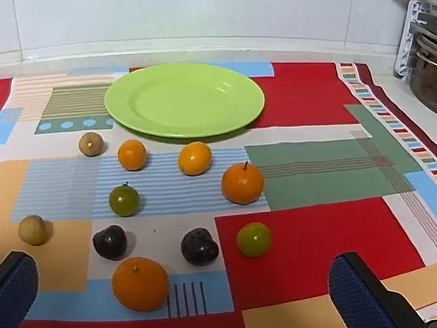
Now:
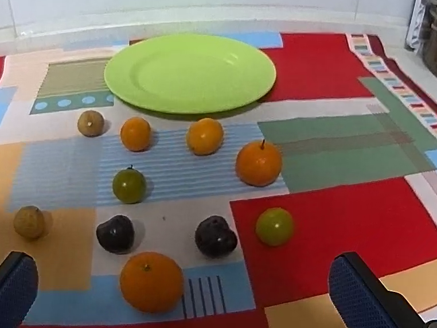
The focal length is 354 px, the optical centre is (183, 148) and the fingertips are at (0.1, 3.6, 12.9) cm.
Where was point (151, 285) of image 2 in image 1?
[140, 287]
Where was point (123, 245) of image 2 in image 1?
[116, 251]
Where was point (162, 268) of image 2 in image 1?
[150, 271]
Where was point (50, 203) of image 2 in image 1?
[51, 214]
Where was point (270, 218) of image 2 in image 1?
[250, 232]
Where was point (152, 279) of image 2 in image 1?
[141, 281]
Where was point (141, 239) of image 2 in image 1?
[133, 247]
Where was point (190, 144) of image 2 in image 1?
[181, 165]
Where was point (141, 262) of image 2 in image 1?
[132, 265]
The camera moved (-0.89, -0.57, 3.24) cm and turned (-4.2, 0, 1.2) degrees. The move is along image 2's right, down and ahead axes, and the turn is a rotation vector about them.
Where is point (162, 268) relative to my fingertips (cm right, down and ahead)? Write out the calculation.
In image 1: (150, 271)
Lens distortion: small
Corrected for the turn = (150, 271) rotated by (4.2, 0, -1.2) degrees = (153, 243)
Disparity in y = 243 - 268 = -25 px
Pixels from centre = 243 - 148 = 95 px
Depth = (focal length * move down - pixels from centre * move ahead) / disparity = (354 * (-0.57) - 95 * 3.24) / (-25) = (-201.78 - 307.8) / (-25) = -509.58 / (-25) = 20.4 cm
Right of the camera: about -1.3 cm
Down from the camera: about 7.2 cm
Offset = (right, down, depth) - fingertips = (-1.3, 7.2, 20.4) - (0.1, 3.6, 12.9) = (-1.4, 3.6, 7.5) cm
Between the fingers? no
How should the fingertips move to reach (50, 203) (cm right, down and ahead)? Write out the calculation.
In image 1: (51, 214)
Lens distortion: too large to triangulate
Depth: about 29.3 cm
Right of the camera: about -11.7 cm
Down from the camera: about 4.8 cm
Offset = (right, down, depth) - fingertips = (-11.7, 4.8, 29.3) - (0.1, 3.6, 12.9) = (-11.8, 1.2, 16.4) cm
Between the fingers? no
